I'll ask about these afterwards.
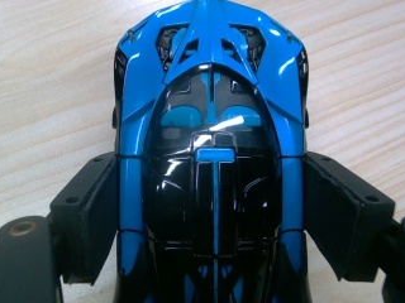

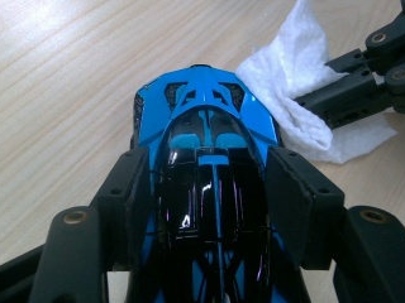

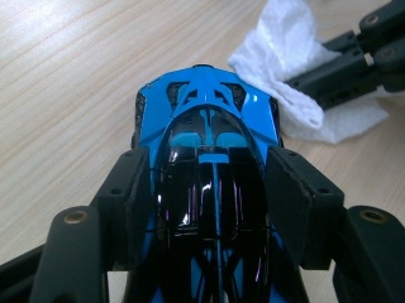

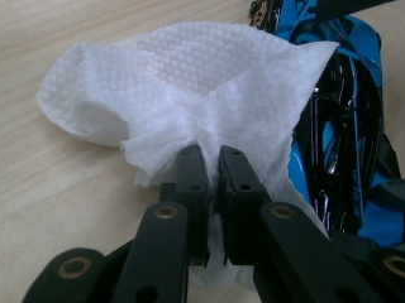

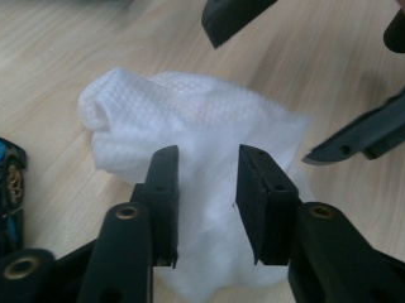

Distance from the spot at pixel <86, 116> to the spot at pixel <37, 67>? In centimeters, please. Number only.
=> 5.4
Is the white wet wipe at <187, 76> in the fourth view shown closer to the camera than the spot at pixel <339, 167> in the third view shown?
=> yep
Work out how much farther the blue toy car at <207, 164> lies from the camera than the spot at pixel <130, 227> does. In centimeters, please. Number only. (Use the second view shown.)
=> 3.4
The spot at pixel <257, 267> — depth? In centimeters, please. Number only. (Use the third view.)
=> 9.0
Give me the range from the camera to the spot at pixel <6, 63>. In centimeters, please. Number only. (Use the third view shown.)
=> 15.3
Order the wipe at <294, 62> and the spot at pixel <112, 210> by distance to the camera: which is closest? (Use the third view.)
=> spot at pixel <112, 210>
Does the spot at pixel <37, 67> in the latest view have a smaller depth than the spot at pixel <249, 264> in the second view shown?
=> nope
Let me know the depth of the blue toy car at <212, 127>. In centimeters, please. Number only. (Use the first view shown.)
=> 8.6
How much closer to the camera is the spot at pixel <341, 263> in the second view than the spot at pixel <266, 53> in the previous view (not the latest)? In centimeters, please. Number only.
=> 2.9
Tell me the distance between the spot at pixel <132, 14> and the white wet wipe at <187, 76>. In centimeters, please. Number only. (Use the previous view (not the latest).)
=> 5.9
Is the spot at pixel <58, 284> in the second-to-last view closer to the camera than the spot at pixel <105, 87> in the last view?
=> yep
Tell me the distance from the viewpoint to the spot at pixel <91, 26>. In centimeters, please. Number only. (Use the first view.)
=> 15.7
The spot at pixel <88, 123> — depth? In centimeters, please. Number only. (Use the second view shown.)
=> 14.4
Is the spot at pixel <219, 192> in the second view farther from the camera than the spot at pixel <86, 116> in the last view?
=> nope
